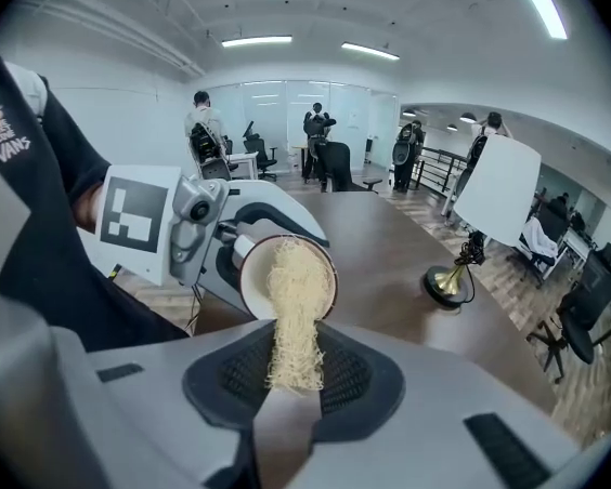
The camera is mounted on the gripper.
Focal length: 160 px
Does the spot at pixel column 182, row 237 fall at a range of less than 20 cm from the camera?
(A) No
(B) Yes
(B) Yes
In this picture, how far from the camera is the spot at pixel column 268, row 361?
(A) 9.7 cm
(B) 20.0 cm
(A) 9.7 cm
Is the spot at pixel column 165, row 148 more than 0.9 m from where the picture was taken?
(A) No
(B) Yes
(B) Yes
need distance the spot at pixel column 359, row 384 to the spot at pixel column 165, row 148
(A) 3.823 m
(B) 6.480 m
(A) 3.823 m
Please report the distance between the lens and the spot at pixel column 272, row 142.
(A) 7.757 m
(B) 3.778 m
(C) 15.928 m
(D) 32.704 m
(B) 3.778 m
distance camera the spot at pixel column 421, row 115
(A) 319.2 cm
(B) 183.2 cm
(A) 319.2 cm
